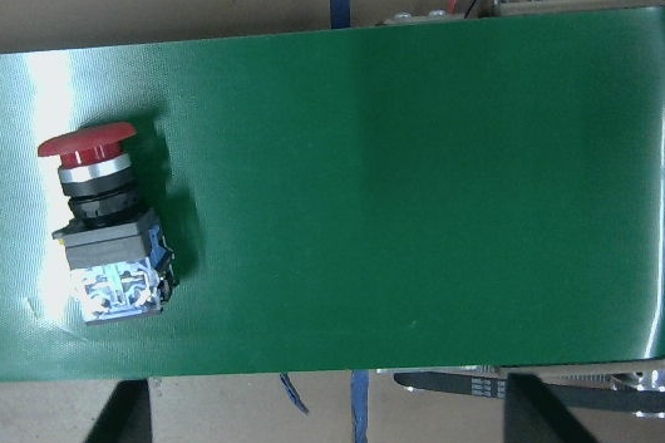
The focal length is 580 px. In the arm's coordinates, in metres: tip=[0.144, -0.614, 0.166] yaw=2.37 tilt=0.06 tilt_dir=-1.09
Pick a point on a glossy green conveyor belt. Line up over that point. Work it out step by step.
Glossy green conveyor belt: at (442, 192)
Going straight down, the gripper lands at: (321, 288)
Gap right in the image ≈ 0.053 m
Gap up in the image ≈ 0.042 m
Image right, in the arm's axes = (cos(yaw), sin(yaw)) = (cos(2.37), sin(2.37)) = (-0.717, 0.697)
Image up, in the arm's axes = (-sin(yaw), cos(yaw)) = (-0.697, -0.717)
Move = gap right × image right + gap up × image up = 0.053 × (-0.717, 0.697) + 0.042 × (-0.697, -0.717) = (-0.067, 0.007) m
Goal = tip + move = (0.144, -0.614) + (-0.067, 0.007) = (0.077, -0.607) m
Distance to move = √((-0.067)² + 0.007²) = 0.067 m
Lined up already (within 0.02 m)? 0.067 ≥ 0.02, so no
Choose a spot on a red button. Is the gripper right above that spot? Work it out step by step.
Red button: at (84, 147)
Going straight down, the gripper lands at: (321, 288)
Gap right in the image ≈ -0.091 m
Gap up in the image ≈ 0.066 m
Image right, in the arm's axes = (cos(yaw), sin(yaw)) = (cos(2.37), sin(2.37)) = (-0.717, 0.697)
Image up, in the arm's axes = (-sin(yaw), cos(yaw)) = (-0.697, -0.717)
Move = gap right × image right + gap up × image up = -0.091 × (-0.717, 0.697) + 0.066 × (-0.697, -0.717) = (0.019, -0.111) m
Goal = tip + move = (0.144, -0.614) + (0.019, -0.111) = (0.163, -0.725) m
Distance to move = √(0.019² + (-0.111)²) = 0.113 m
Lined up (within 0.02 m)? 0.113 ≥ 0.02, so no
